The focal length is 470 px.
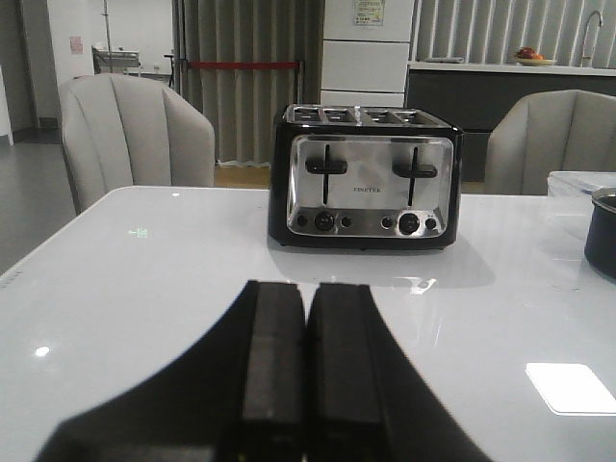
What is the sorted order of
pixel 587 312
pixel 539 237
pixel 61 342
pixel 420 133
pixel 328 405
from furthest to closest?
1. pixel 539 237
2. pixel 420 133
3. pixel 587 312
4. pixel 61 342
5. pixel 328 405

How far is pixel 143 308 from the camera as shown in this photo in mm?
504

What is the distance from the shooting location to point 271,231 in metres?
0.66

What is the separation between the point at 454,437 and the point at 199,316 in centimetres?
45.2

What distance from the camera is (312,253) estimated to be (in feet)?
2.14

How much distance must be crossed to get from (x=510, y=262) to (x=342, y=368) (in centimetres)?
62.9

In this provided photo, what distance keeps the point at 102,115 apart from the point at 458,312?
51.64 inches

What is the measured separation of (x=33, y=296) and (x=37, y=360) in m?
0.13

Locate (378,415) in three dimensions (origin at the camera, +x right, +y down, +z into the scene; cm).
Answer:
(1.1, 3.1, 7.2)

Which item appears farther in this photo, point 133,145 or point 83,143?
point 133,145

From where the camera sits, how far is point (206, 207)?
2.703ft

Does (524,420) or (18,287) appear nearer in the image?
(524,420)

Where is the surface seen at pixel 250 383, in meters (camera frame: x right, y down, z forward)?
(-0.010, 0.029, 0.079)

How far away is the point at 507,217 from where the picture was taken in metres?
0.83

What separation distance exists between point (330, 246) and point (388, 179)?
12.2cm

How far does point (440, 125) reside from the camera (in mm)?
637

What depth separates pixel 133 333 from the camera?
1.513 feet

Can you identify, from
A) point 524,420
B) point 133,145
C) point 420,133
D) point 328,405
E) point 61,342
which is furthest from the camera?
point 133,145

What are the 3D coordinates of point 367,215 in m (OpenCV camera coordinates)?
(0.080, 0.008, 0.644)

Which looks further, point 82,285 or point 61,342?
point 82,285

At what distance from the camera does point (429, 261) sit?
64.1 centimetres

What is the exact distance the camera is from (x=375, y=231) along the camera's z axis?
645 millimetres

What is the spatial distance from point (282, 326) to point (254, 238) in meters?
0.61
